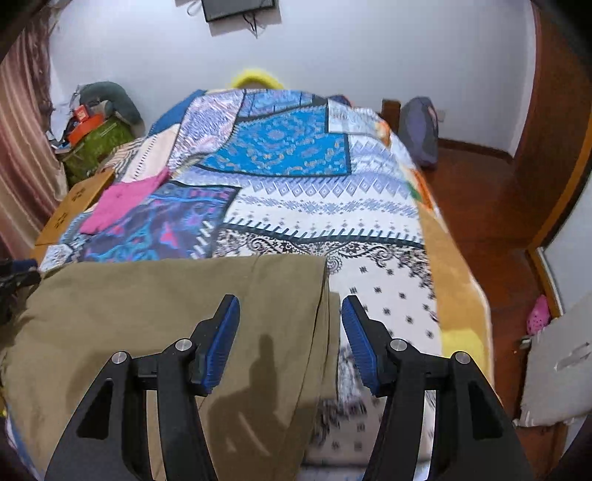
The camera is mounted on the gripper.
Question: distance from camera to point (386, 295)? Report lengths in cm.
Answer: 19.3 centimetres.

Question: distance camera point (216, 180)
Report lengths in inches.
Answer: 12.0 inches.

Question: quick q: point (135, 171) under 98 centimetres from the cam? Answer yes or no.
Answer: Yes.

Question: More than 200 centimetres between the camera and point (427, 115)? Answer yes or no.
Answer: No.

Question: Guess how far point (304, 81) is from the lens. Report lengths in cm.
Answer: 111.3 centimetres.

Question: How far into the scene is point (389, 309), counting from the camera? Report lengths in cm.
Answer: 18.4 centimetres.

